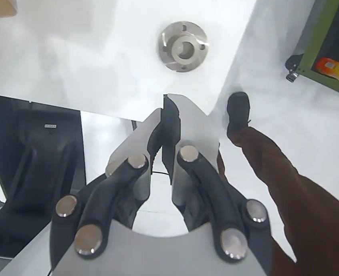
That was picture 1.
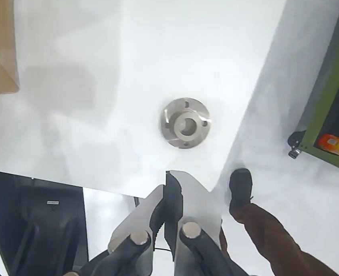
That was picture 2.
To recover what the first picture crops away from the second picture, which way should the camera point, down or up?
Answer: up
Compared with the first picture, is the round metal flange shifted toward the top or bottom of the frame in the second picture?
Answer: bottom
